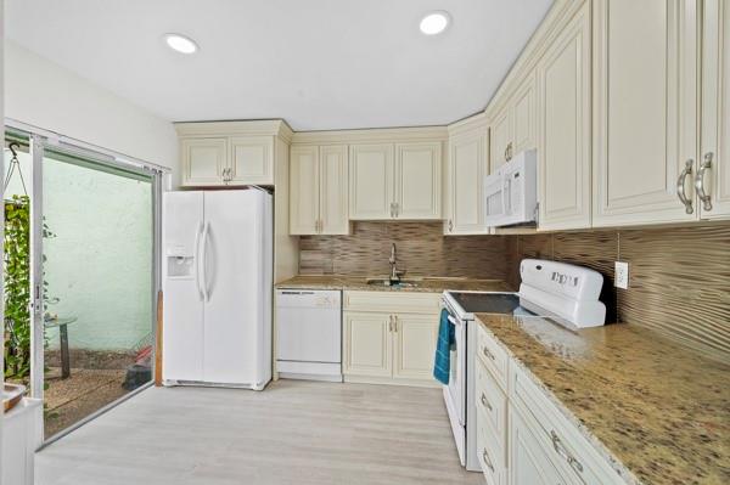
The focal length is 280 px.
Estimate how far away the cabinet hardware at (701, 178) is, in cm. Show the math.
Edge pixels: (706, 152), (705, 211)
True size ≈ 15.3 cm
Apparent size = √((706 − 705)² + (211 − 152)²) = 59 px
Depth = focal length × true size / apparent size = 280 × 15.3 / 59 = 72.6 cm
